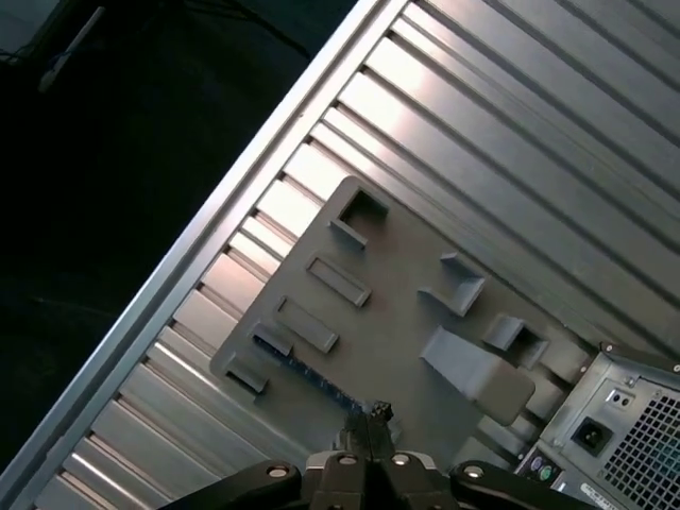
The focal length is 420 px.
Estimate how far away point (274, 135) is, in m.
0.368
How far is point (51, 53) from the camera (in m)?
1.044
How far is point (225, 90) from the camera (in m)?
1.168
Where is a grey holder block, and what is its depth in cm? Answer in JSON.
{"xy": [485, 377], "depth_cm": 22.3}
